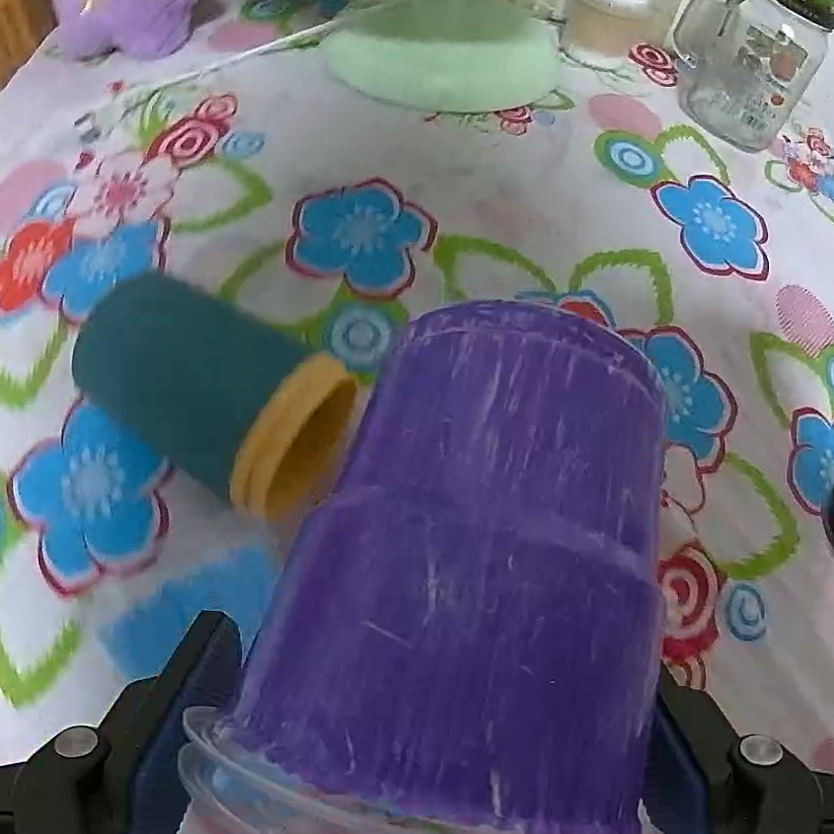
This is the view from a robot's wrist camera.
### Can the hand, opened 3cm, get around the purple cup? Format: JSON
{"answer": false}

